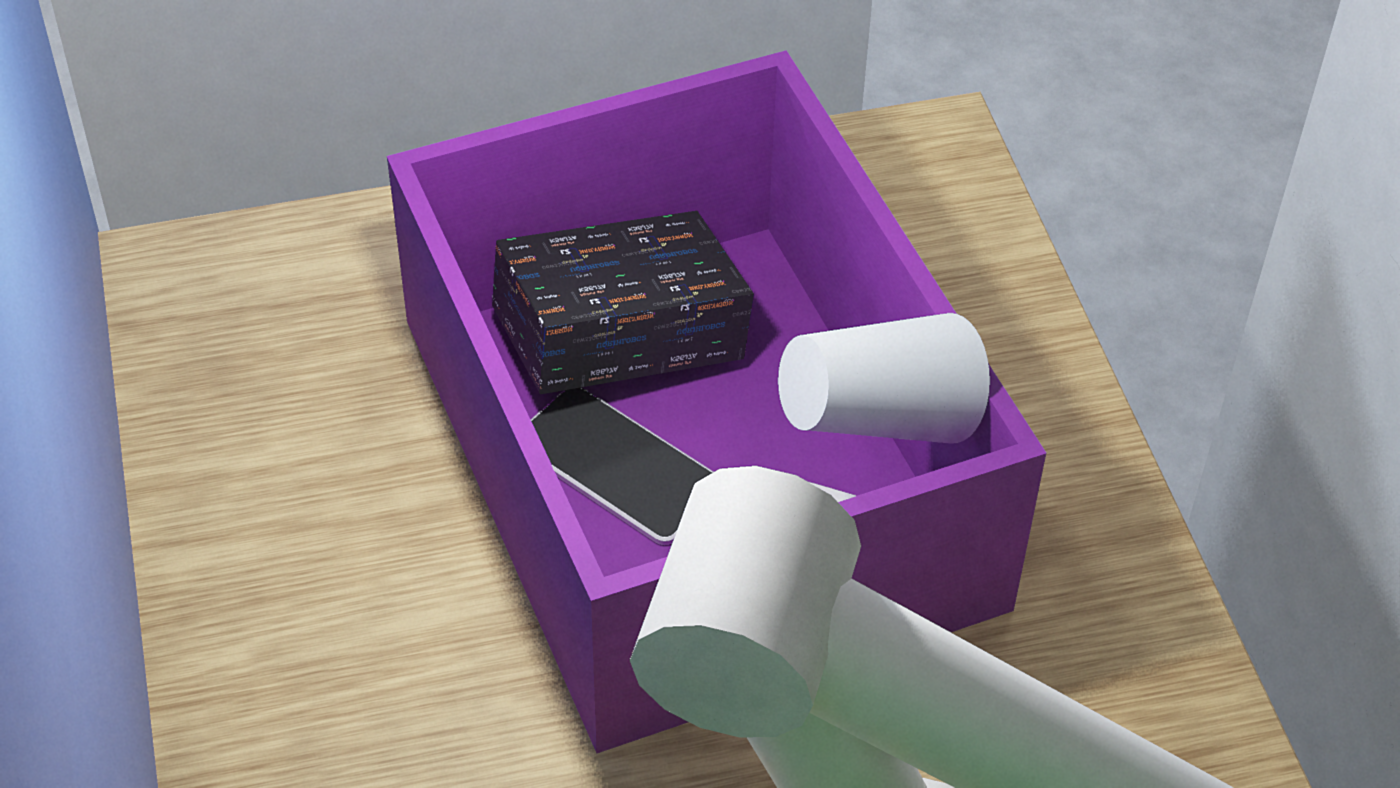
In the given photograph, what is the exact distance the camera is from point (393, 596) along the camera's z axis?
61.21 inches

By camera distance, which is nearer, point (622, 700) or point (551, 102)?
point (622, 700)

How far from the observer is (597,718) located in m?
1.447

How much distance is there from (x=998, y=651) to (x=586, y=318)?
36.0cm

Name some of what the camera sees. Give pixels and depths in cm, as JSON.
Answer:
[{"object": "box", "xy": [620, 301], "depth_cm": 161.2}]

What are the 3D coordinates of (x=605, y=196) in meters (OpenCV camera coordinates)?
(-0.069, -0.144, 1.681)

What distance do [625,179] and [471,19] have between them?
48.8 centimetres

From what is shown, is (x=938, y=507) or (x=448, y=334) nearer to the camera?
(x=938, y=507)

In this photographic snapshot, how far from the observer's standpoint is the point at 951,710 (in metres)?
1.138

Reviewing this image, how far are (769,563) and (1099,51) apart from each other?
2.340m

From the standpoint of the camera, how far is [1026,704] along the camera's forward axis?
1161 mm

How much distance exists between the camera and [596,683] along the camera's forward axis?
4.647ft

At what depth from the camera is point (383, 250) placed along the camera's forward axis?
5.780ft

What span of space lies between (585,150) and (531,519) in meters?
0.311

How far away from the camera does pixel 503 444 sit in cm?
147.6

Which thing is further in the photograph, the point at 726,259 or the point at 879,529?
the point at 726,259

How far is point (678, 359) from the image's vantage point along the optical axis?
5.406 feet

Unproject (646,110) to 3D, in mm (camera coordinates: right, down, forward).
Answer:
(-38, -201, 1633)
